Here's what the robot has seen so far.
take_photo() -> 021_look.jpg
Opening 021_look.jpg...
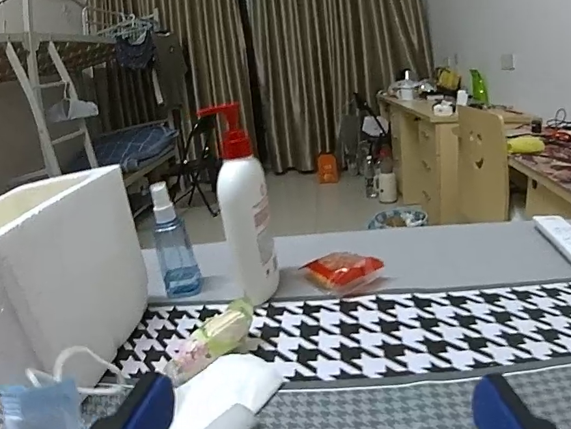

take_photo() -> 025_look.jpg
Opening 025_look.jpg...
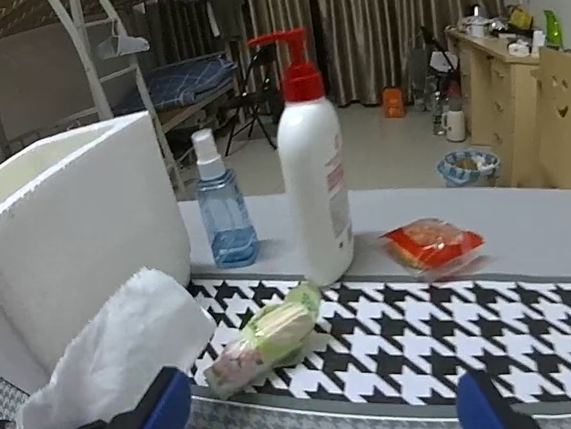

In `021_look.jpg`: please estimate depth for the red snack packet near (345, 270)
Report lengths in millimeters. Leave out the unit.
406
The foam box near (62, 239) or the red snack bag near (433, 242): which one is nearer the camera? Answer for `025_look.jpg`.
foam box
